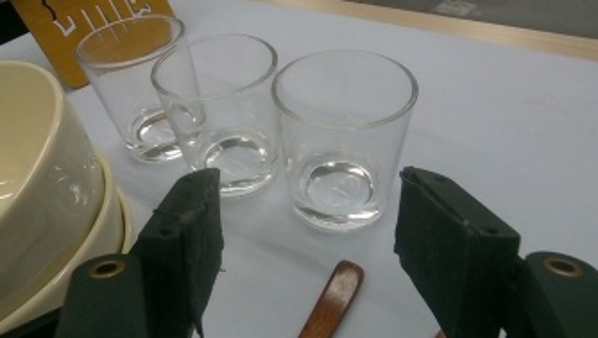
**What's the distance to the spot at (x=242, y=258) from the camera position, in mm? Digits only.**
227

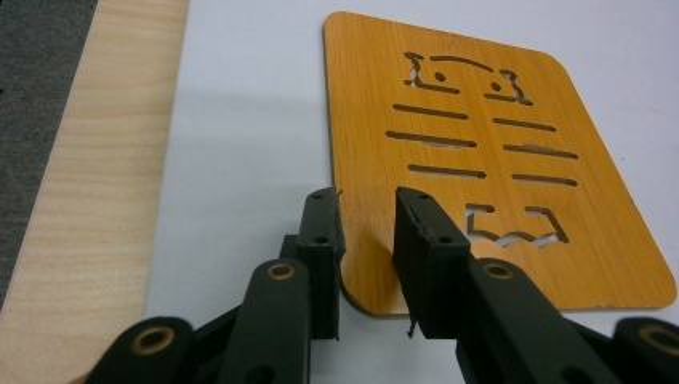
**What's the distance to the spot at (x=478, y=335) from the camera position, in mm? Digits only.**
63

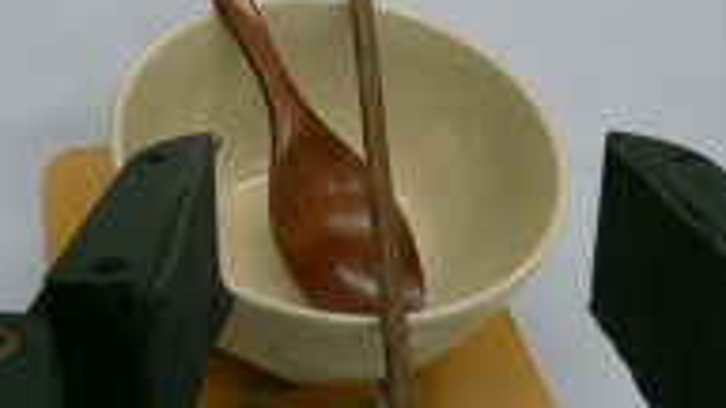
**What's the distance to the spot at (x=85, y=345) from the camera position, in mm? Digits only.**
71

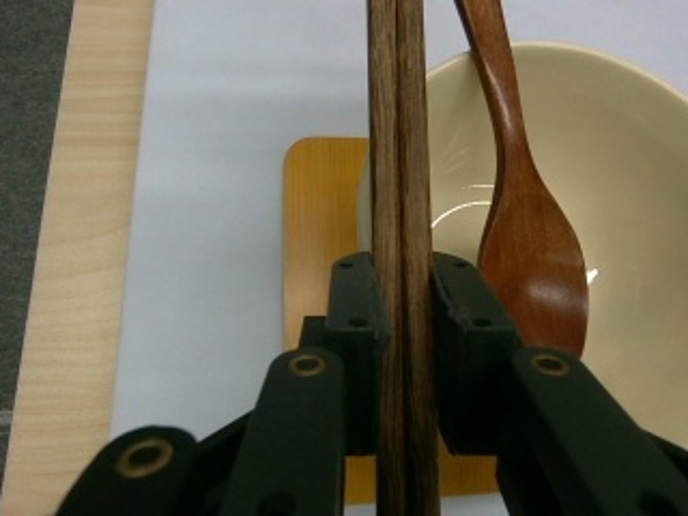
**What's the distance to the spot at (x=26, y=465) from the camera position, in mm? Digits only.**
170

